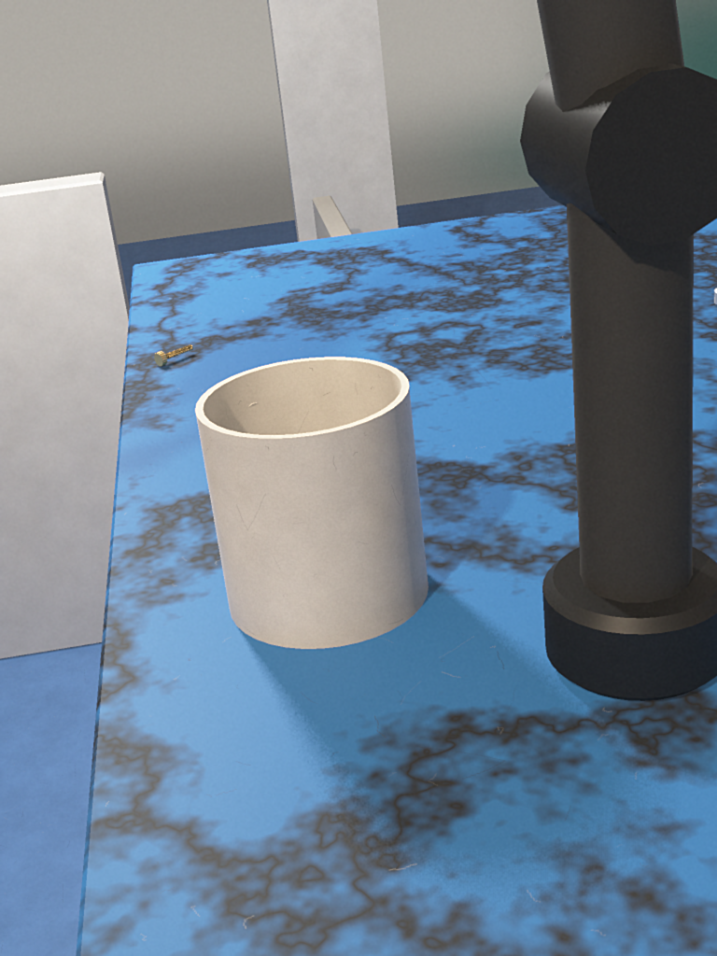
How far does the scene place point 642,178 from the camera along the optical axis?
0.386 m

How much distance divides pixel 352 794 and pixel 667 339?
0.606 ft

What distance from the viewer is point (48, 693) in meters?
2.094

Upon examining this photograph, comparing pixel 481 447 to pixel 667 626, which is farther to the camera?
pixel 481 447

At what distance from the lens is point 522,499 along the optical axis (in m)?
0.622

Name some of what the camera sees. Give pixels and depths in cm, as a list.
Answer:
- bolt (163, 358): 85.2 cm

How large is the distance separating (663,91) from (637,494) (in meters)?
0.136

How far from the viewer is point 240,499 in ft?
1.645

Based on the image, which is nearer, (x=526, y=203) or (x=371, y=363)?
(x=371, y=363)

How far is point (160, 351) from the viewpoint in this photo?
85.5 cm

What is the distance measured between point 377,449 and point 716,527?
17.7cm

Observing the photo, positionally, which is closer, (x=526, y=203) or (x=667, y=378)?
(x=667, y=378)

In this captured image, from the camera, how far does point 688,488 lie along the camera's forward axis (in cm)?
45.1

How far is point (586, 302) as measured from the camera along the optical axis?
0.422 meters

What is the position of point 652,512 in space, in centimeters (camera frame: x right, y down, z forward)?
(10.2, 1.2, 44.5)

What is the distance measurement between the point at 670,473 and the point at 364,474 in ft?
0.387

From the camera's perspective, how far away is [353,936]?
376 mm

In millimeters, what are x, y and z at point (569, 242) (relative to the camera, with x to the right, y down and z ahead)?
(70, -78, 426)
